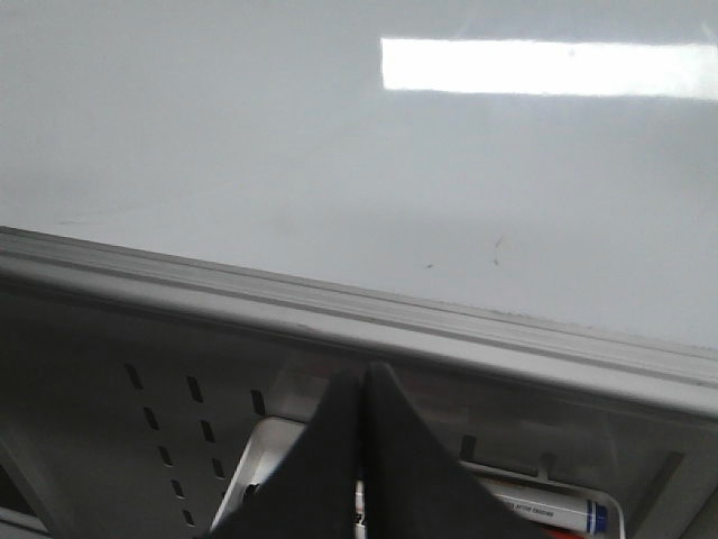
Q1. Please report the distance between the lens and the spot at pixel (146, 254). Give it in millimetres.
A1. Seen from the camera, the spot at pixel (146, 254) lies at a depth of 211 mm.

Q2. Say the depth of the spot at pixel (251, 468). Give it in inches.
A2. Seen from the camera, the spot at pixel (251, 468) lies at a depth of 12.2 in.

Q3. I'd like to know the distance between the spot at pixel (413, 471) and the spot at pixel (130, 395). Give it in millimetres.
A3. The vector from the spot at pixel (413, 471) to the spot at pixel (130, 395) has a length of 300 mm.

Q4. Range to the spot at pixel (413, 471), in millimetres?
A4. From the lens, the spot at pixel (413, 471) is about 75 mm away.

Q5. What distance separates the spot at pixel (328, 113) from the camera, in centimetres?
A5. The distance between the lens and the spot at pixel (328, 113) is 20.7 cm.

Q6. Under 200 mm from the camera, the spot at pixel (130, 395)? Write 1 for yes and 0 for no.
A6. 0

